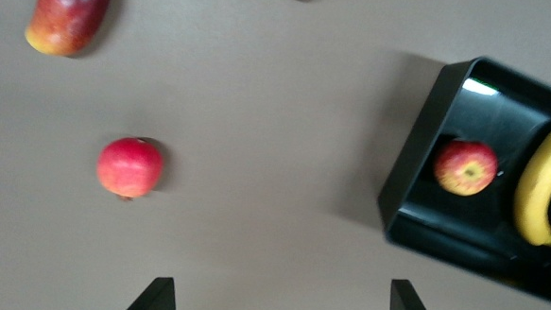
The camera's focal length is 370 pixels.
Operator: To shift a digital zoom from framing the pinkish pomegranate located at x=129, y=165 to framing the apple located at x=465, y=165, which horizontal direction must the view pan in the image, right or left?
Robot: right
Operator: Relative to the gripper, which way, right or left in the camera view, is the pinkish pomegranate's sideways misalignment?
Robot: left
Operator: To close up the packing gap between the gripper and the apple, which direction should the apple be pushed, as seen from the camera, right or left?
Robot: left
